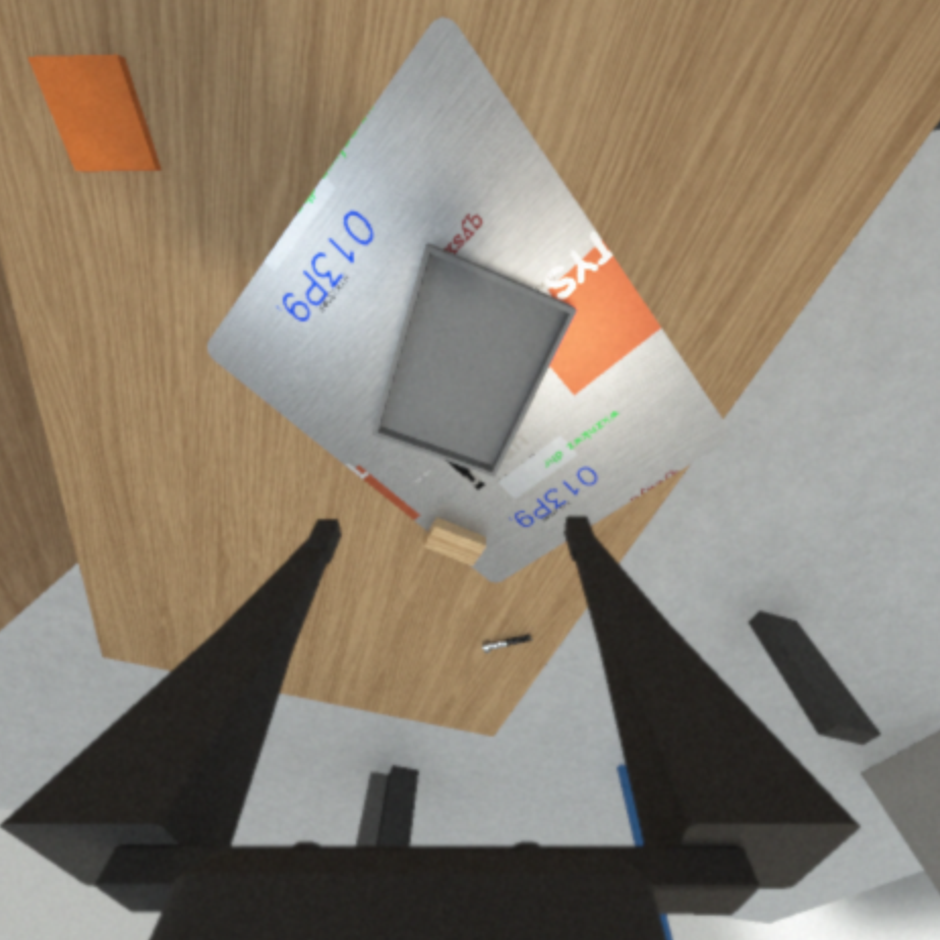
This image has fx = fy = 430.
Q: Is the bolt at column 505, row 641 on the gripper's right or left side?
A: Right
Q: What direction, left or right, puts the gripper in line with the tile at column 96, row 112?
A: Left
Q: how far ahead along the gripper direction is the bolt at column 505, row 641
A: 22.0 centimetres
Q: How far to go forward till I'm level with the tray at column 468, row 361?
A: 21.9 centimetres
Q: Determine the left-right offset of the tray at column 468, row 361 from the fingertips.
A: 0.5 centimetres to the right
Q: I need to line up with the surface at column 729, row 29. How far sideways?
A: 15.6 centimetres to the right
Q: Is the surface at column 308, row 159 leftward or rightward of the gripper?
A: Left
